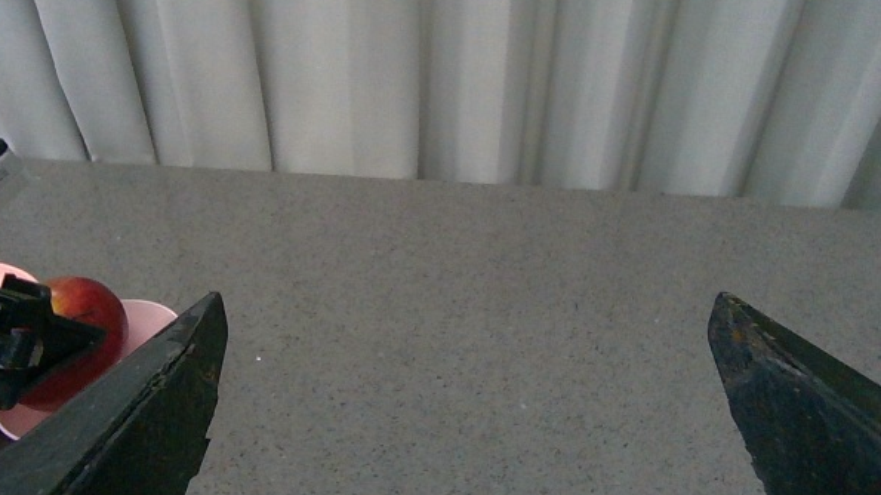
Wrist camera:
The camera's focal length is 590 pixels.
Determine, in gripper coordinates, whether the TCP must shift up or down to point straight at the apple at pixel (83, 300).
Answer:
down
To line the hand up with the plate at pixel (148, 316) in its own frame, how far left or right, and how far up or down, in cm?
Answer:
left: 20.5, down: 24.5
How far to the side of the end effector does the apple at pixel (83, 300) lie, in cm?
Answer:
left: 21.8
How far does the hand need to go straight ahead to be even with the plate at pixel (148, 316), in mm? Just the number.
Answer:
254
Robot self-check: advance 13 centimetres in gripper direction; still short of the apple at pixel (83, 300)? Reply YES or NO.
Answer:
YES.
